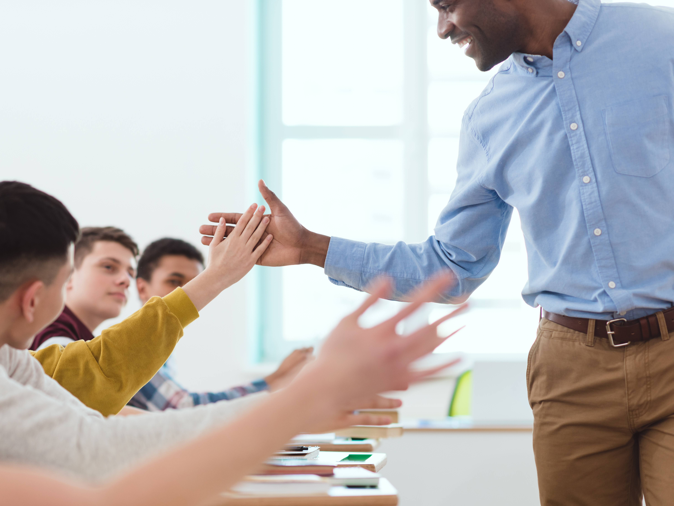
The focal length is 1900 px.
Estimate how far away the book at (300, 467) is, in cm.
399.2
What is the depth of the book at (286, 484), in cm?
377.3
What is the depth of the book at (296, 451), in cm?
422.9
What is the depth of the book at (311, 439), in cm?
473.4
